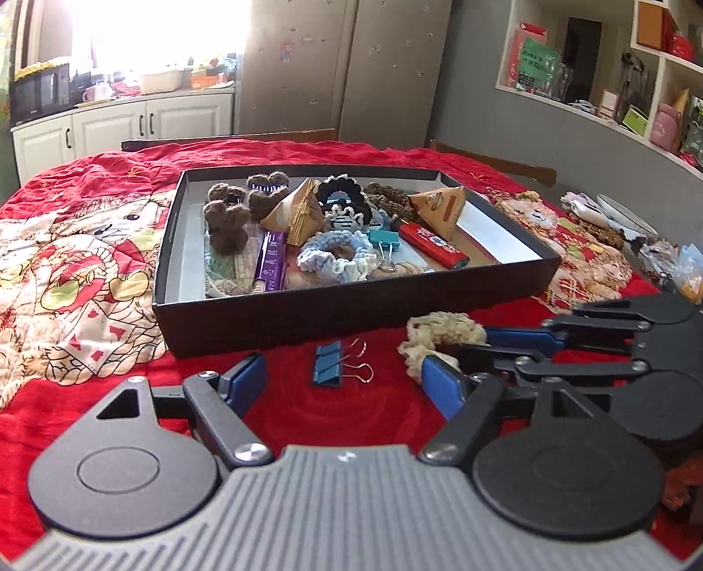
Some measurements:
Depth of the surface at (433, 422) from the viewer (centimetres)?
15.9 cm
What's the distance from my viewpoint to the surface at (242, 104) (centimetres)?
114.5 cm
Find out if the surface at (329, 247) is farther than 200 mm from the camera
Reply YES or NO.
YES
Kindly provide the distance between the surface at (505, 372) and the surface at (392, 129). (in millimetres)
1484 mm
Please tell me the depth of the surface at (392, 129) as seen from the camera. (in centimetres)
142.5 cm
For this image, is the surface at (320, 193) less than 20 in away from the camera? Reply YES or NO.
YES
